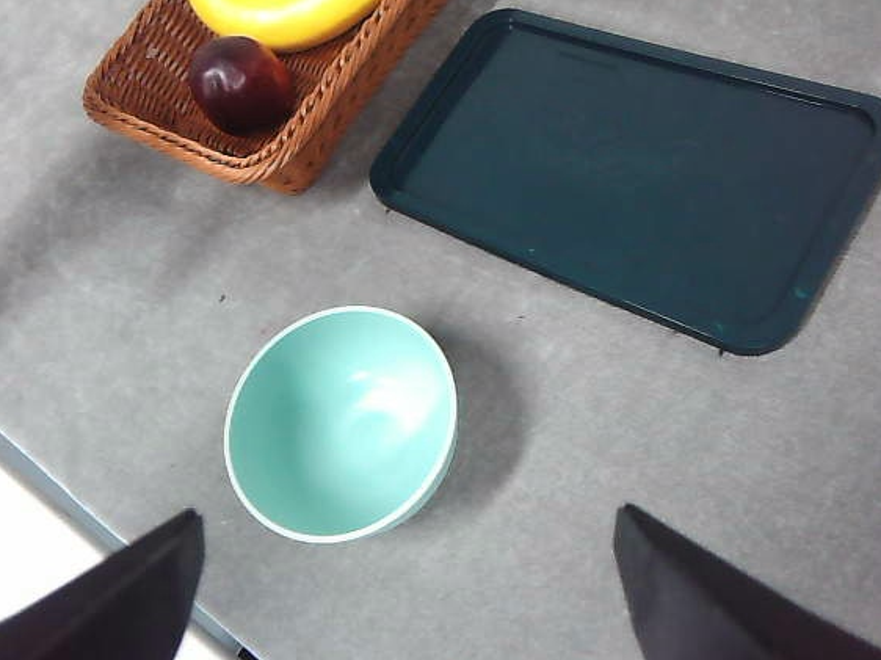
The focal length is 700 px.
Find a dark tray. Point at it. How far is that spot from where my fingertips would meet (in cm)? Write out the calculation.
Where the fingertips would meet: pixel (414, 530), depth: about 12.3 cm
Dark tray: pixel (632, 173), depth: about 40.5 cm
Ahead = object depth - fingertip depth = 40.5 - 12.3 = 28.2 cm
Right of the fingertips: about 12.7 cm
Down from the fingertips: about -13.7 cm
Total distance = sqrt(ahead^2 + right^2 + down^2) = sqrt(28.2^2 + 12.7^2 + (-13.7)^2) = 33.8 cm
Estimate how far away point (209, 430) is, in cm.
42.5
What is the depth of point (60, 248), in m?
0.52
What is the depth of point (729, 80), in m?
0.41
